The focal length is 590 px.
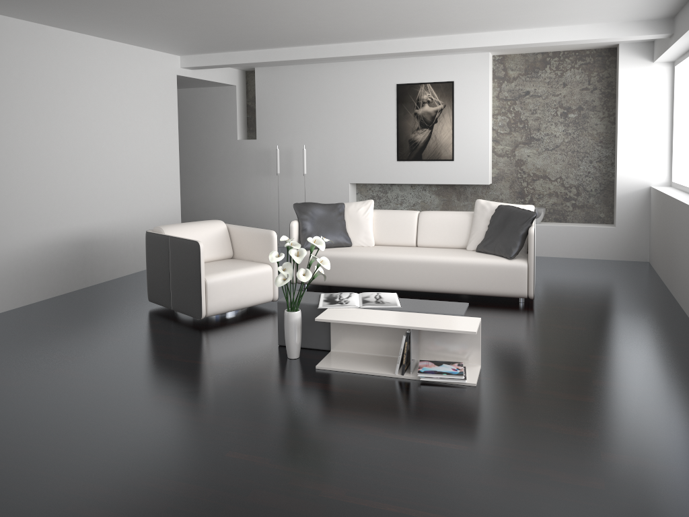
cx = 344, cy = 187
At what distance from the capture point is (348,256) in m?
5.48

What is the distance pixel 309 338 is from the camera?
157 inches

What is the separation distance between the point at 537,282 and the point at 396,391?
305 centimetres

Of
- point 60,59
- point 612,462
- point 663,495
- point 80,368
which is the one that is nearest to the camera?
point 663,495

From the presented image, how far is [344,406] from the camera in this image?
3.11 m

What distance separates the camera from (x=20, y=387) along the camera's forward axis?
341 centimetres

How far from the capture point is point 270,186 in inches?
333

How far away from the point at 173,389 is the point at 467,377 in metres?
1.68

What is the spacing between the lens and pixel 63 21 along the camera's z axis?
5.24 metres

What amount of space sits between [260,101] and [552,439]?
21.4 feet

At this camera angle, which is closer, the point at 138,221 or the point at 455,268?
the point at 455,268

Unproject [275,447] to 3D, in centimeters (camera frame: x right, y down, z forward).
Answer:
(-31, 118, 269)

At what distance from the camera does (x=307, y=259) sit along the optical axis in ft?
18.4

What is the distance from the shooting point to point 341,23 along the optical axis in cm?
547

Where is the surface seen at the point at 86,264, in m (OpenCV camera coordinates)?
(-2.57, 0.76, 5.89)

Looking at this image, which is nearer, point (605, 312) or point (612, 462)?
point (612, 462)

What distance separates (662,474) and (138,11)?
15.4 ft

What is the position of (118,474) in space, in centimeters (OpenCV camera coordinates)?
(-95, 120, 249)

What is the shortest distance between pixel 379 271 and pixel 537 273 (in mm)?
1941

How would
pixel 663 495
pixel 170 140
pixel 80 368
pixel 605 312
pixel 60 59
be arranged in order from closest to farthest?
pixel 663 495
pixel 80 368
pixel 605 312
pixel 60 59
pixel 170 140

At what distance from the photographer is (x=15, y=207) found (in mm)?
5119

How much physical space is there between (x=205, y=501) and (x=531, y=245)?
348 cm
